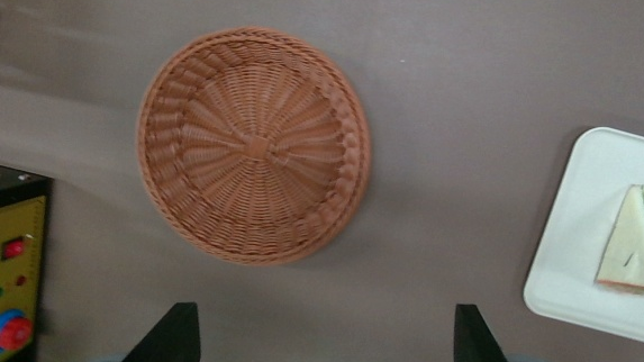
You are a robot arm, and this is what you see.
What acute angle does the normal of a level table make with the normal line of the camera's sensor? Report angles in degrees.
14
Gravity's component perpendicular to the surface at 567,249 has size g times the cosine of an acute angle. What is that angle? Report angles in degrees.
1
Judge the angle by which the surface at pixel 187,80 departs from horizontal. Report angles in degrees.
59
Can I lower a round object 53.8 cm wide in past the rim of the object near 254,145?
no
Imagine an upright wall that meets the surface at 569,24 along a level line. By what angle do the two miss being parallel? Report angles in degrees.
90
